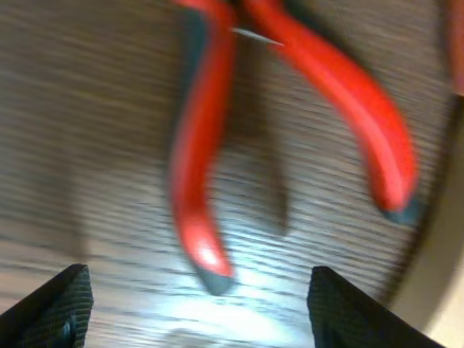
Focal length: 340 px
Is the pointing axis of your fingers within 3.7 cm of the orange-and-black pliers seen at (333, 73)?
no
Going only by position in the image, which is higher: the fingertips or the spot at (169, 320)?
the fingertips
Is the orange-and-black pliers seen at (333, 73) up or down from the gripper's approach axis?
up
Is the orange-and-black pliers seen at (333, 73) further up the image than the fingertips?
yes
